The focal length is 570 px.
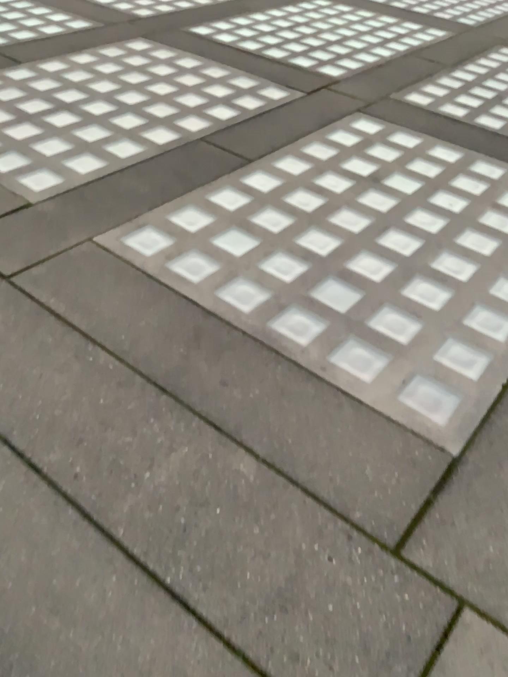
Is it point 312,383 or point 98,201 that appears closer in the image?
point 312,383

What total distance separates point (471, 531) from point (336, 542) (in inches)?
14.7

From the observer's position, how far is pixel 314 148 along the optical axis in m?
3.38

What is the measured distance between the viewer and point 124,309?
213cm

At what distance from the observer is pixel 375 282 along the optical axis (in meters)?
2.39

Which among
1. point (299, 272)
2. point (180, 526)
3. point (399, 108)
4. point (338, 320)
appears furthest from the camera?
point (399, 108)

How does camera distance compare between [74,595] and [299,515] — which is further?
[299,515]

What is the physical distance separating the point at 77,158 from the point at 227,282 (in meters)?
1.33

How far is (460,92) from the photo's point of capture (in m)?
4.34

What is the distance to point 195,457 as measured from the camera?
65.4 inches

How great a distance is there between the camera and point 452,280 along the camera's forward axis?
2445 mm

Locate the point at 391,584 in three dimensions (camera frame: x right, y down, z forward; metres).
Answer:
(0.34, 0.63, 1.41)

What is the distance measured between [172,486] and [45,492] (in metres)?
0.34

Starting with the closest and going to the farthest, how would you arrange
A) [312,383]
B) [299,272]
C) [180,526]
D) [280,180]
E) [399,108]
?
[180,526]
[312,383]
[299,272]
[280,180]
[399,108]

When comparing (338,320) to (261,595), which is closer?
(261,595)

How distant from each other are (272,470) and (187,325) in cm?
69

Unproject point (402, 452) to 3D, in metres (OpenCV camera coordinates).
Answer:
(0.45, 0.37, 1.73)

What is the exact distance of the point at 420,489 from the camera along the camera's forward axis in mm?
1637

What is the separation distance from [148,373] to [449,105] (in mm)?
3330

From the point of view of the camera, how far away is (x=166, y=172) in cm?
300

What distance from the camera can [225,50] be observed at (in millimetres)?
4672

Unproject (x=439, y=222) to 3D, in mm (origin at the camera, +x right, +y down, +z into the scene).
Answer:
(922, -541, 2816)

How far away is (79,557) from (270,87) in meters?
3.61
